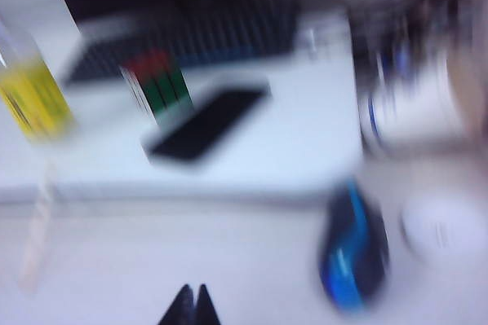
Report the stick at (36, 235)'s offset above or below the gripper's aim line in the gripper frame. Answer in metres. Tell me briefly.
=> You'd move 0.253 metres down.
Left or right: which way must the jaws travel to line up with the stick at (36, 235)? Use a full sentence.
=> Horizontally, the stick at (36, 235) is offset from the gripper to the left.
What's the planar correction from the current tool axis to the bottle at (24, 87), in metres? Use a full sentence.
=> It's 0.243 metres to the left and 0.093 metres down in the gripper's frame.
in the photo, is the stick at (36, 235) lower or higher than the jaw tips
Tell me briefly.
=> In the photo, the stick at (36, 235) appears higher than the jaw tips.
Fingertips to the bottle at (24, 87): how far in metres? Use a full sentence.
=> The gap from the gripper tips to the bottle at (24, 87) is around 0.431 metres.
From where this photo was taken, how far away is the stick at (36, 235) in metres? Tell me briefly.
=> The stick at (36, 235) sits 0.455 metres from the camera.
